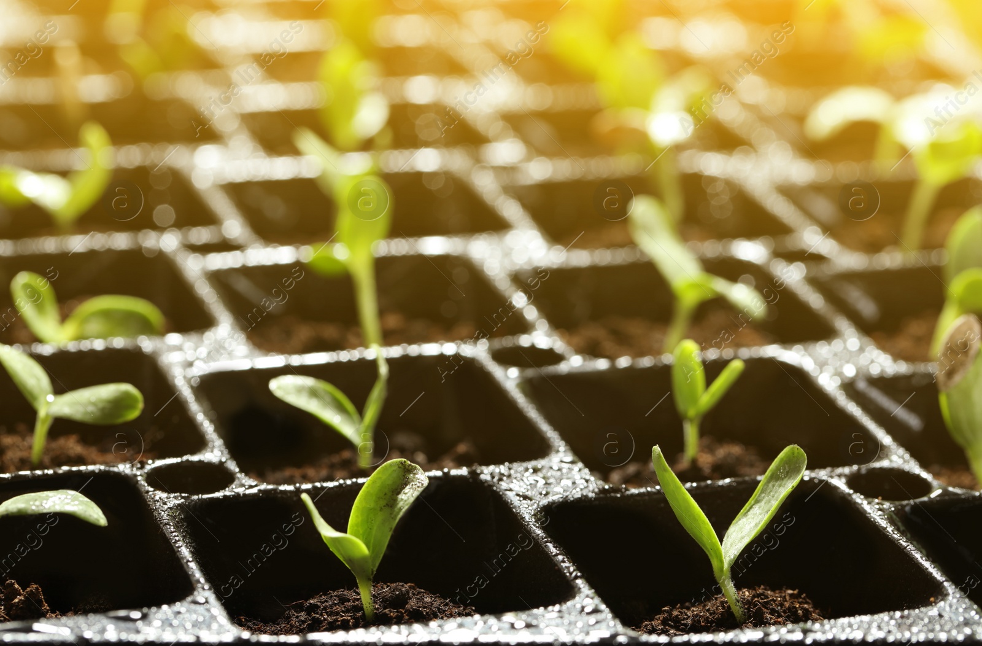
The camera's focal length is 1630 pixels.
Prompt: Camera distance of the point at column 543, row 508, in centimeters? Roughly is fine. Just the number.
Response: 20

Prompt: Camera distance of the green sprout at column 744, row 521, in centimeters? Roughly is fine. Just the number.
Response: 19

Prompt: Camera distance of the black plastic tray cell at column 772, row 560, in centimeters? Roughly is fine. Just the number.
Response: 20

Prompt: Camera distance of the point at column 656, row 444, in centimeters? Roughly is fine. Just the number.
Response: 22

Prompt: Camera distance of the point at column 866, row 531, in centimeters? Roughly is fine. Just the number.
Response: 20

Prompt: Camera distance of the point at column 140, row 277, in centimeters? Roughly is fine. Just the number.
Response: 26

